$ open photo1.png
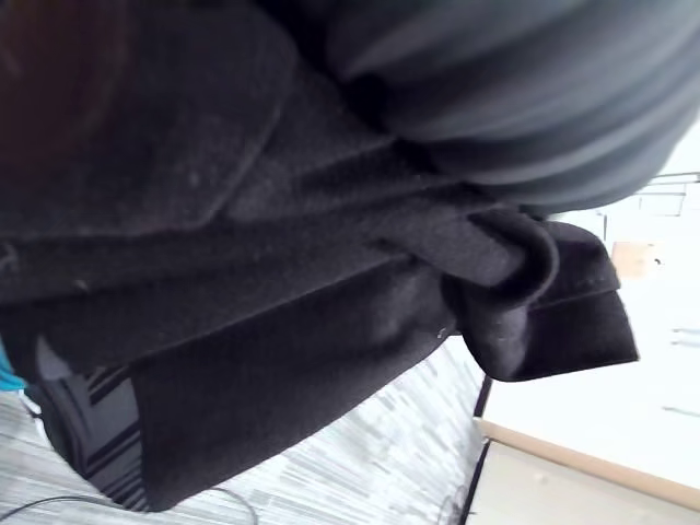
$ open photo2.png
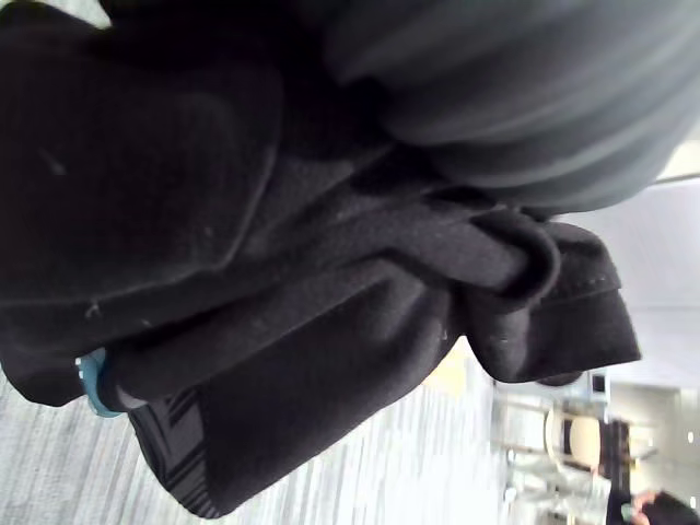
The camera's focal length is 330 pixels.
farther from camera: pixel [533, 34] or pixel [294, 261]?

pixel [294, 261]

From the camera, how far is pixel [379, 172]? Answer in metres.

around 0.064 meters

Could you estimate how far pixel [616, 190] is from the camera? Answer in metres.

around 0.069 meters

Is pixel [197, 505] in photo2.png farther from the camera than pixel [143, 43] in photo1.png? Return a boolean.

true

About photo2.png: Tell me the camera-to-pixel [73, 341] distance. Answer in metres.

around 0.071 meters

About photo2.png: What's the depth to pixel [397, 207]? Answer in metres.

around 0.067 meters

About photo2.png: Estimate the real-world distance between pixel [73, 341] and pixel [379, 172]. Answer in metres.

around 0.074 meters

